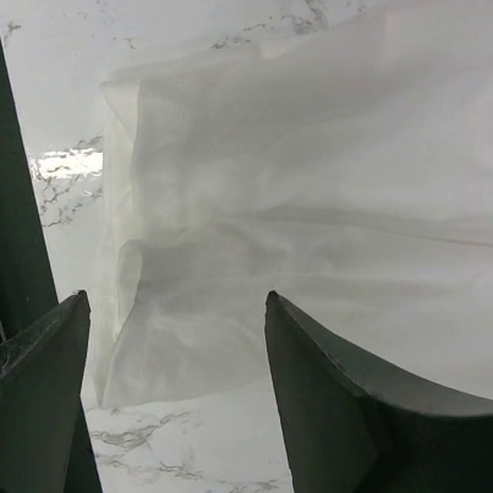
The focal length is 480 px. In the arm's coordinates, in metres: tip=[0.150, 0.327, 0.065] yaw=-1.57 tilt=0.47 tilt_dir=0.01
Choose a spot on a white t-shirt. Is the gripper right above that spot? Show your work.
White t-shirt: at (344, 192)
Going straight down, the gripper lands at: (177, 241)
Offset right in the image: about 0.067 m
Offset up in the image: about 0.021 m
Image right, in the arm's axes = (cos(yaw), sin(yaw)) = (cos(-1.57), sin(-1.57)) = (0.001, -1.000)
Image up, in the arm's axes = (-sin(yaw), cos(yaw)) = (1.000, 0.001)
Move = offset right * image right + offset up * image up = 0.067 * (0.001, -1.000) + 0.021 * (1.000, 0.001) = (0.021, -0.067) m
Target = tip + move = (0.150, 0.327) + (0.021, -0.067) = (0.171, 0.260) m
Distance to move = sqrt(0.021^2 + (-0.067)^2) = 0.070 m
Lined up (within 0.02 m)? 0.070 >= 0.02, so no
